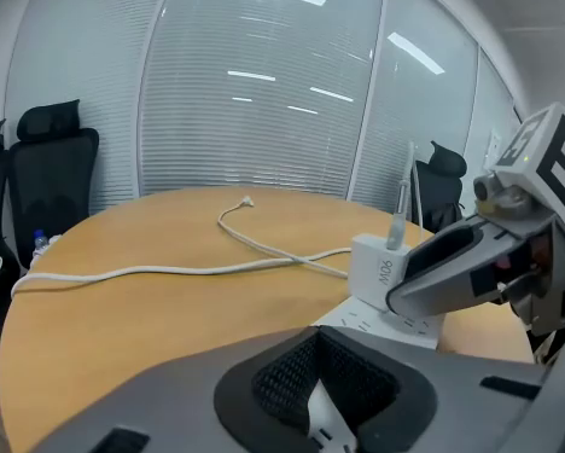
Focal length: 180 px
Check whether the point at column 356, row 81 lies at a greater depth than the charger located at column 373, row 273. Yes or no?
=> yes
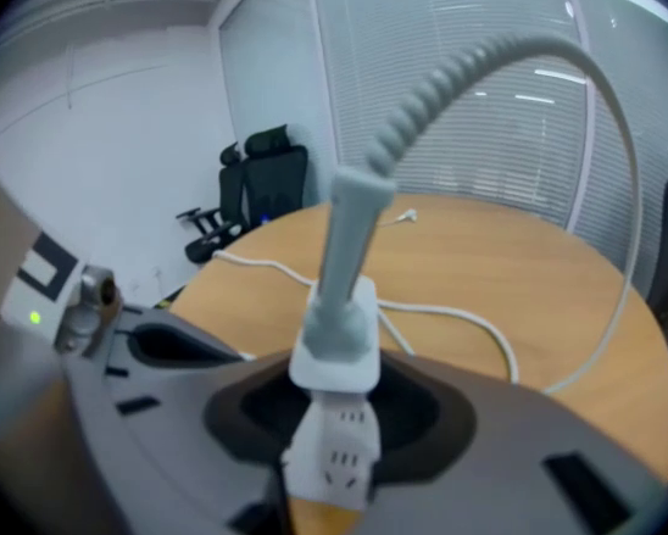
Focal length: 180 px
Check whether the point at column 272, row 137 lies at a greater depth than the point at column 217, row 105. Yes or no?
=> no
